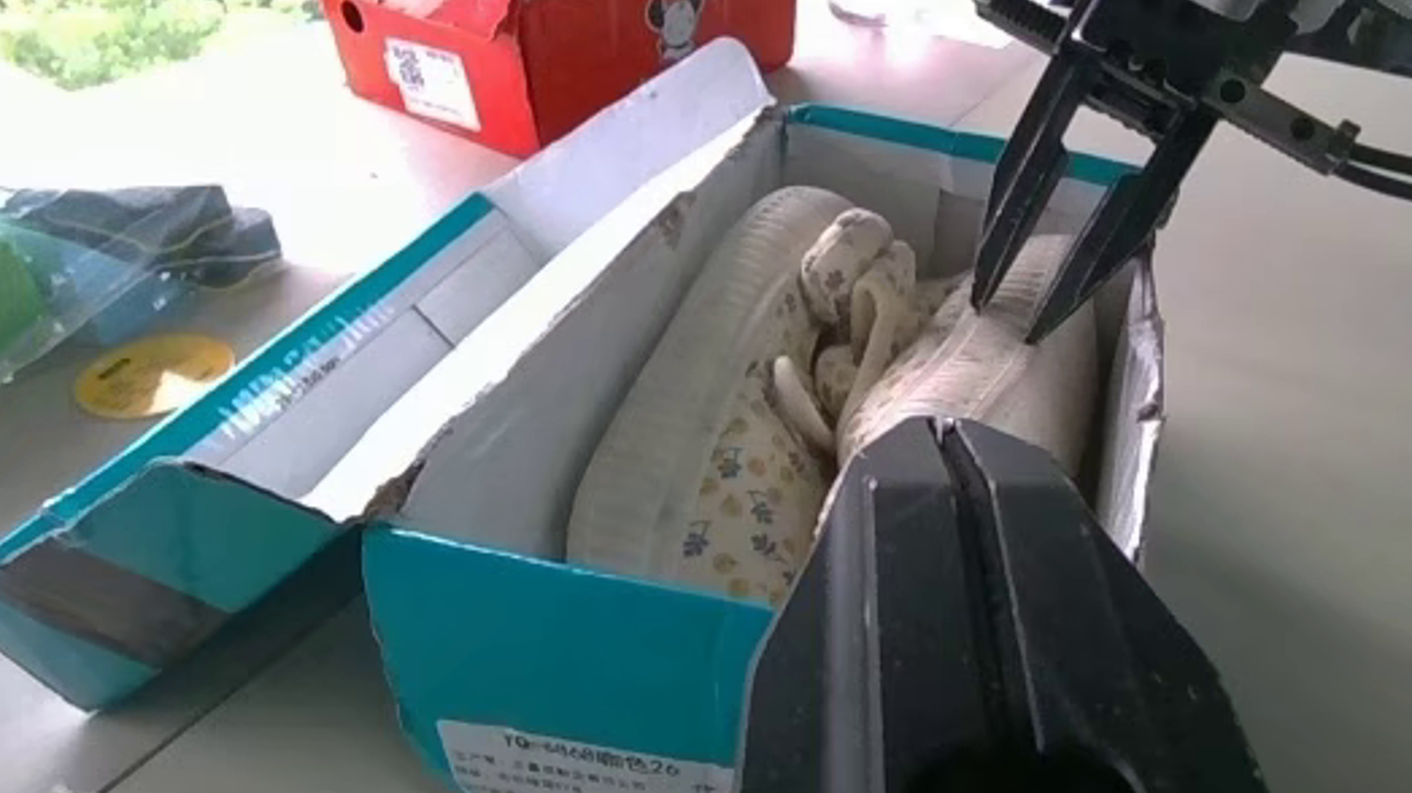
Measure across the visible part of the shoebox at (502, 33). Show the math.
Real size: about 23.8 cm
Edges: (336, 39), (792, 24)
Apparent size = sqrt((792 - 336)^2 + (39 - 24)^2) = 456 px
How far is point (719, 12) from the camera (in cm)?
55.0
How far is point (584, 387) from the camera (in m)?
0.244
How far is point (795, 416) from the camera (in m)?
0.263
